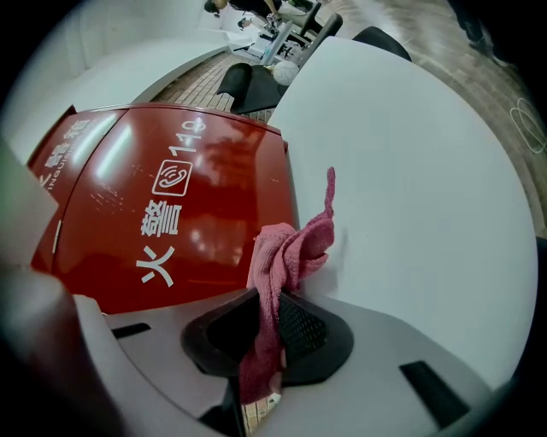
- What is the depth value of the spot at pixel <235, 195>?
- 14 centimetres
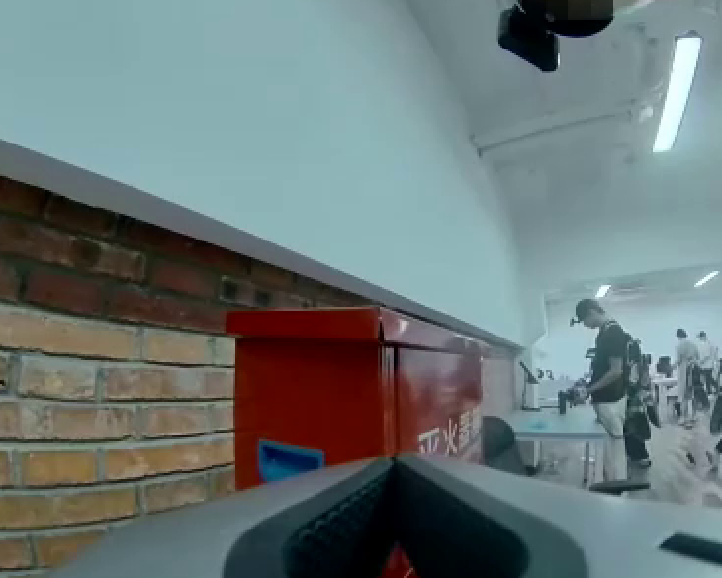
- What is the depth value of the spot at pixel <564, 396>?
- 224 centimetres
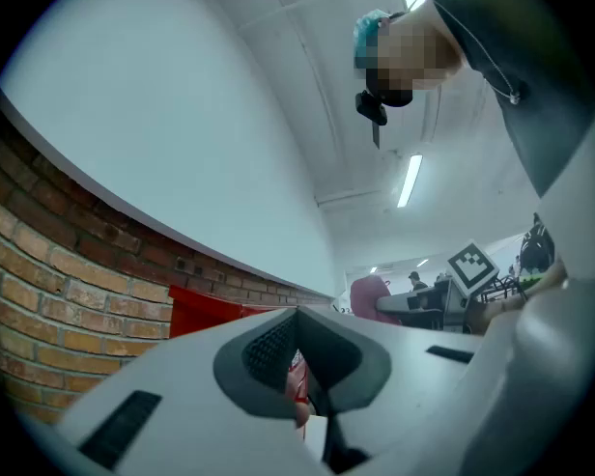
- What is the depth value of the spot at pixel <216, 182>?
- 45 centimetres
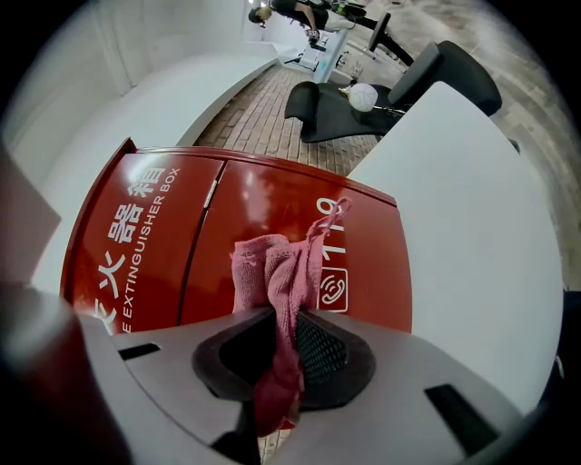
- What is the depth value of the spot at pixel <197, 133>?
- 51 centimetres
